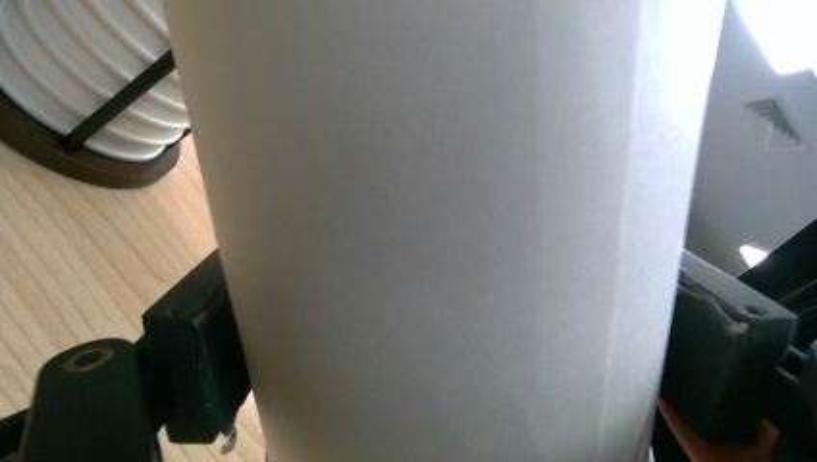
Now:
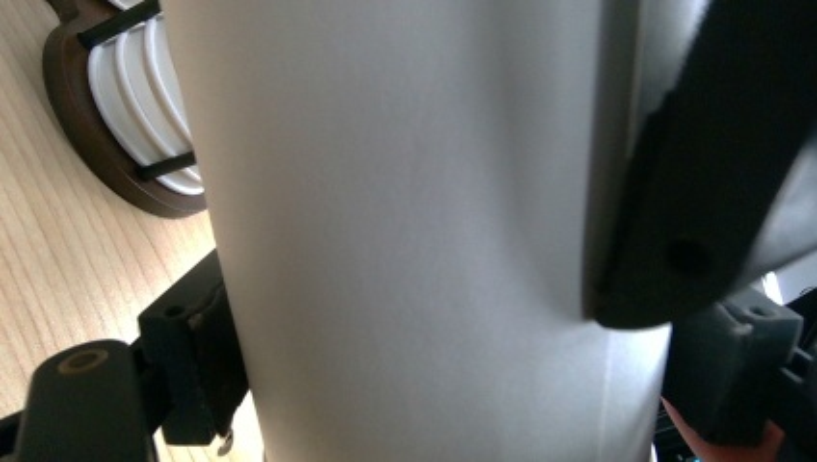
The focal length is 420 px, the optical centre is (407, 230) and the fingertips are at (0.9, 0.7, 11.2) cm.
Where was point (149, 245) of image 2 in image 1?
[101, 218]
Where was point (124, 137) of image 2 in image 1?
[32, 106]
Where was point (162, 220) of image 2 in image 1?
[114, 191]
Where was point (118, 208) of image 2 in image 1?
[52, 182]
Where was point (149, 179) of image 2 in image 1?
[79, 148]
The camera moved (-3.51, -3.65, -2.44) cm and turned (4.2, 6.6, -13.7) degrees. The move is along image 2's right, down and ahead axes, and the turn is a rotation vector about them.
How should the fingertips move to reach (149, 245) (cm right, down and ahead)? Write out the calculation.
In image 1: (101, 218)
Lens distortion: small
Corrected for the turn = (101, 218) rotated by (-4.2, -6.6, 13.7) degrees = (32, 164)
Shift in x = 32 - 149 = -117 px
Pixels from centre = 32 - 407 = -375 px
Depth = (focal length * move right - pixels from centre * move ahead) / shift = (420 * (-3.51) - (-375) * (-2.44)) / (-117) = (-1474.2 - 915) / (-117) = -2389.2 / (-117) = 20.4 cm
Right of the camera = (x - centre x) * depth / focal length = (149 - 407) * 20.4 / 420 = -12.5 cm
Down from the camera = (y - centre y) * depth / focal length = (245 - 230) * 20.4 / 420 = 0.7 cm
From the fingertips = (right, down, depth) - fingertips = (-12.5, 0.7, 20.4) - (0.9, 0.7, 11.2) = (-13.4, 0.0, 9.2) cm
If I closed now, would that point be between the fingertips? no
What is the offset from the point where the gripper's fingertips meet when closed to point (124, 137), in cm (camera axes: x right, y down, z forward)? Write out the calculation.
In image 1: (32, 106)
Lens distortion: small
Corrected for the turn = (32, 106) rotated by (-4.2, -6.6, 13.7) degrees = (-10, 29)
Shift in x = -10 - 124 = -134 px
Pixels from centre = -10 - 407 = -417 px
Depth = (focal length * move right - pixels from centre * move ahead) / shift = (420 * (-3.51) - (-417) * (-2.44)) / (-134) = (-1474.2 - 1017.48) / (-134) = -2491.68 / (-134) = 18.6 cm
Right of the camera: about -12.7 cm
Down from the camera: about -4.2 cm
From the fingertips = (right, down, depth) - fingertips = (-12.7, -4.2, 18.6) - (0.9, 0.7, 11.2) = (-13.6, -4.9, 7.4) cm
If I closed now, would that point be between the fingertips? no
